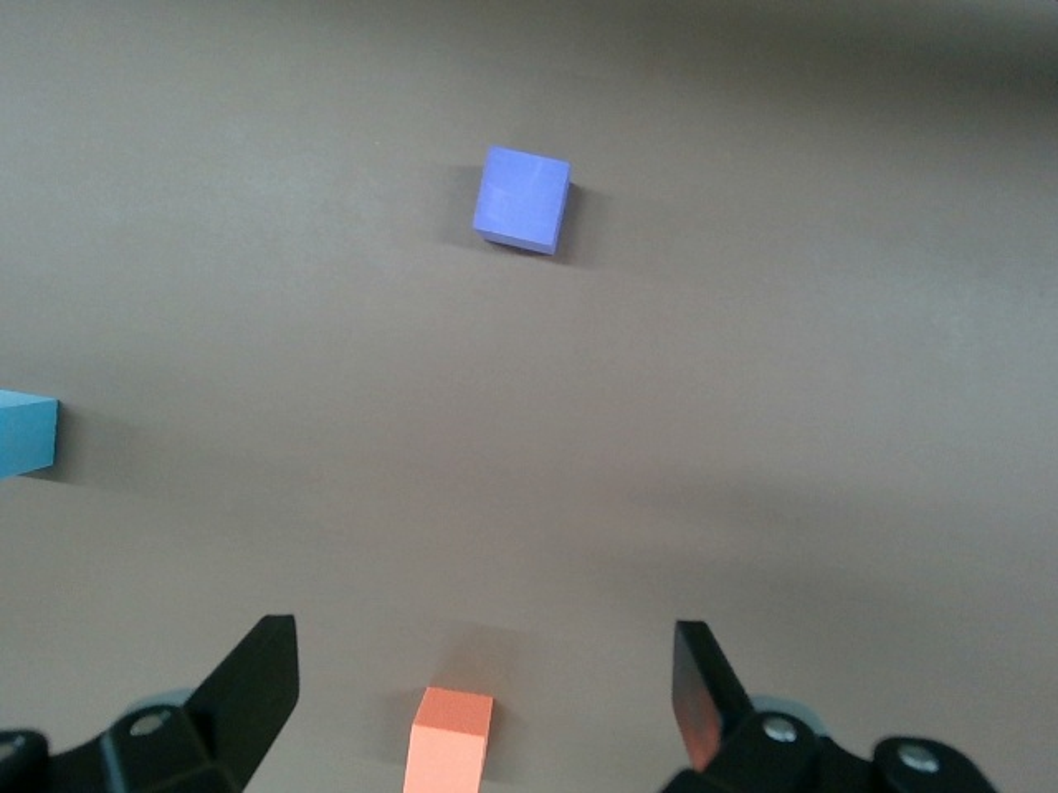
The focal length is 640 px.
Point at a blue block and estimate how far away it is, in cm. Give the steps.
Location: (28, 433)
Endpoints: (30, 394), (30, 473)
Apparent size = 473 - 394 = 79 px
Physical size ~ 6.7 cm
Depth = focal length * physical size / apparent size = 640 * 6.7 / 79 = 54.3 cm
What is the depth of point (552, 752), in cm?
56.7
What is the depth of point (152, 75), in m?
0.521
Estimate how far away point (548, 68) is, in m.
0.505
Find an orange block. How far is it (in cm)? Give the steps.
Location: (450, 737)
Endpoints: (409, 738), (487, 749)
Apparent size = sqrt((487 - 409)**2 + (749 - 738)**2) = 79 px
Physical size ~ 6.4 cm
Depth = focal length * physical size / apparent size = 640 * 6.4 / 79 = 51.8 cm
